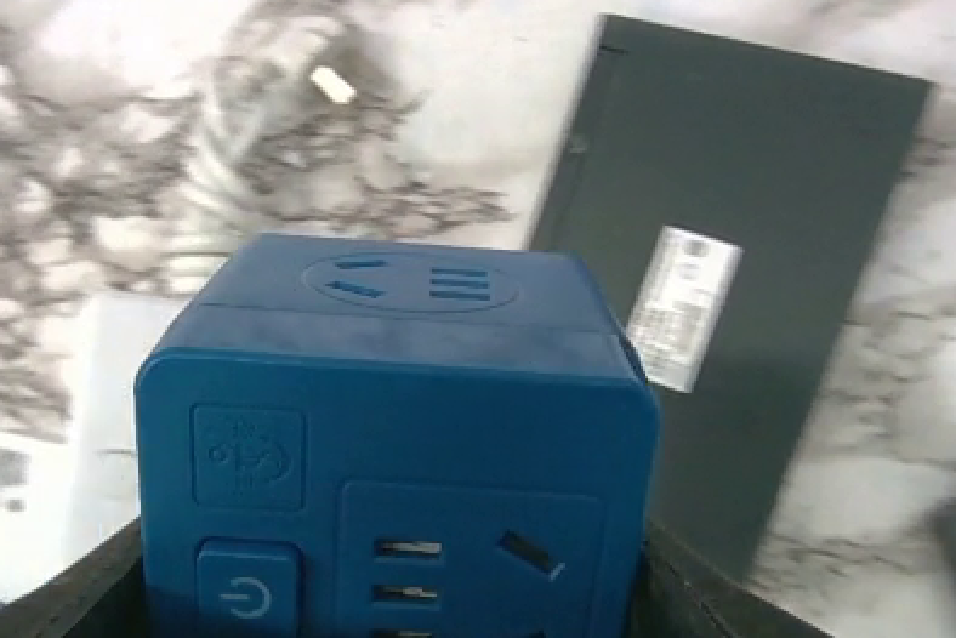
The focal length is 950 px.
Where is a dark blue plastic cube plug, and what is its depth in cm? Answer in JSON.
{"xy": [396, 479], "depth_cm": 10.5}
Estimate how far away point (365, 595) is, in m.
0.11
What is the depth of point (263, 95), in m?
0.37
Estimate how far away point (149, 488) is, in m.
0.11
